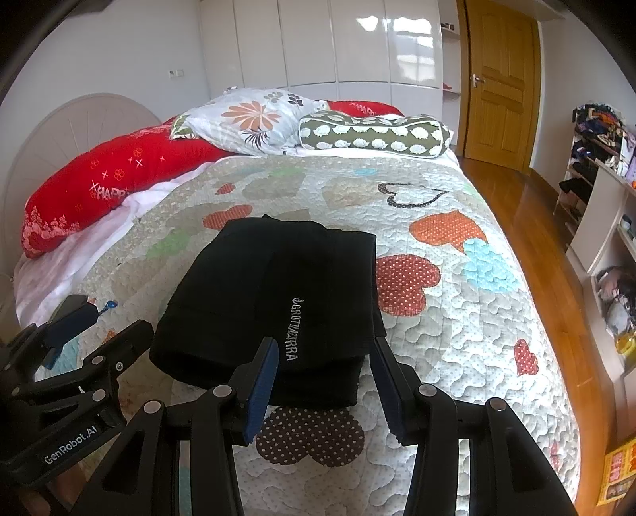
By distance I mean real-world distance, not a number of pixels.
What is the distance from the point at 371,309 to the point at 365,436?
0.100 metres

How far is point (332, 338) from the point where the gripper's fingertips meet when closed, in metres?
0.051

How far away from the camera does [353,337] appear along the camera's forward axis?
17.9 centimetres

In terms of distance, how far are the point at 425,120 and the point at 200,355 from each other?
0.657m

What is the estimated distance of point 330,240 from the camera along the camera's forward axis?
0.773 ft

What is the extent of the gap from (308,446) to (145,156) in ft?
2.756

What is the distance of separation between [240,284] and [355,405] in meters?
0.139

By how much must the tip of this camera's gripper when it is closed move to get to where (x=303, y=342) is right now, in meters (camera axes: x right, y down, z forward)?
(-0.013, 0.008, 0.046)

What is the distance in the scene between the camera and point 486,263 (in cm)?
25.1

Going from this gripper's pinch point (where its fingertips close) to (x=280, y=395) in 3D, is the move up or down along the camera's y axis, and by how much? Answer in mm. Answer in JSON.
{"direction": "down", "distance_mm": 48}

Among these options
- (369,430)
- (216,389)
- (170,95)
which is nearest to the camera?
(216,389)

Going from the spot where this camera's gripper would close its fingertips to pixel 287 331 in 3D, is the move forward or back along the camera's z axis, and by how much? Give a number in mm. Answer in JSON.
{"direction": "forward", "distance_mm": 56}

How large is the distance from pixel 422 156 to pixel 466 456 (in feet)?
2.082

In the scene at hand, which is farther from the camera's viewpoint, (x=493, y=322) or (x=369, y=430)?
(x=493, y=322)

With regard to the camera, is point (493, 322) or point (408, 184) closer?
point (493, 322)

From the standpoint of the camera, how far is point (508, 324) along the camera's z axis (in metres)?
0.196

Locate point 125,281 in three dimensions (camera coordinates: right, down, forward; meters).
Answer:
(-0.312, -0.001, 0.304)

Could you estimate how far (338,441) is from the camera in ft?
0.488

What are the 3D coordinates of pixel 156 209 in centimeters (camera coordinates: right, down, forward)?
(-38.2, -16.9, 46.8)

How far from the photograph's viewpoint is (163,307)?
25.4cm

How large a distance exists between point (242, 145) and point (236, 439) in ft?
2.383

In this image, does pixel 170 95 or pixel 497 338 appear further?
pixel 170 95

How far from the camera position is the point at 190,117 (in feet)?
1.819

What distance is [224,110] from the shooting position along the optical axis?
0.583 meters

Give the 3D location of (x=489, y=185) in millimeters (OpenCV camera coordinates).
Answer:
(1414, -801, 1577)

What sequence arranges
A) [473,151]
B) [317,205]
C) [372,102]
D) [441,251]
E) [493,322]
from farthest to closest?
[473,151] → [372,102] → [317,205] → [441,251] → [493,322]

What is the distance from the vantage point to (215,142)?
610mm
